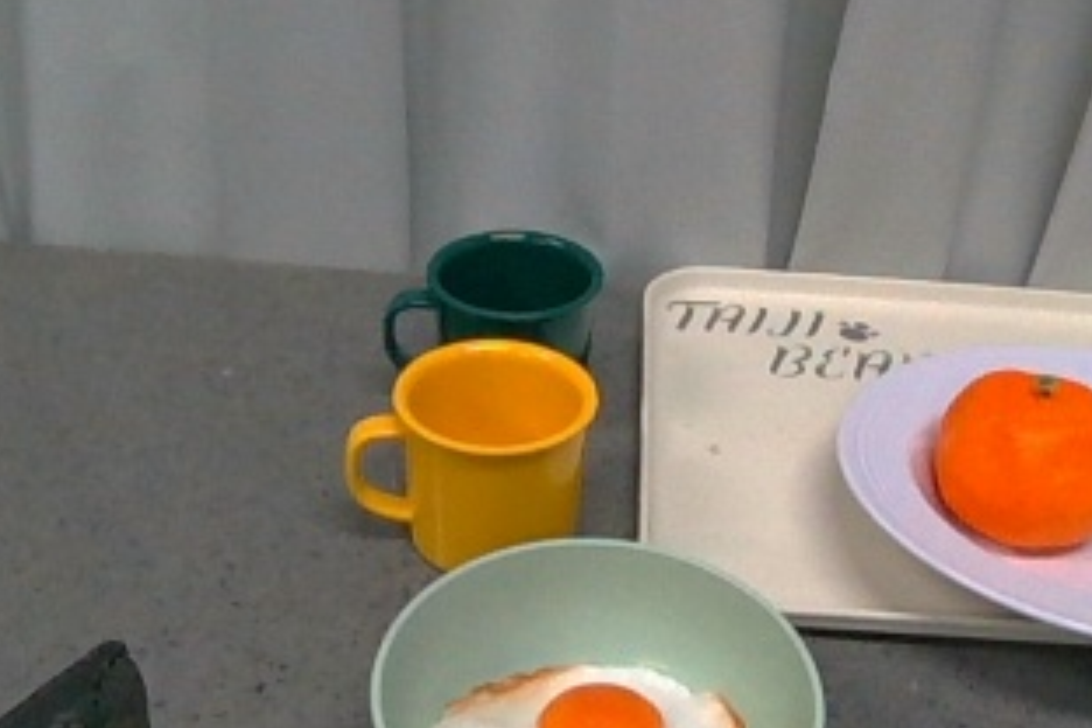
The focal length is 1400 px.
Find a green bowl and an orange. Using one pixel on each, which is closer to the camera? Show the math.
Green bowl: at (579, 596), depth ≈ 46.8 cm
Orange: at (1030, 453), depth ≈ 52.9 cm
Comparison: 46.8 < 52.9
Closer: green bowl
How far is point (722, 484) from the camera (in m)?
0.598
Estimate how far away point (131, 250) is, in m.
0.761
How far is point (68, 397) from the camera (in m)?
0.636
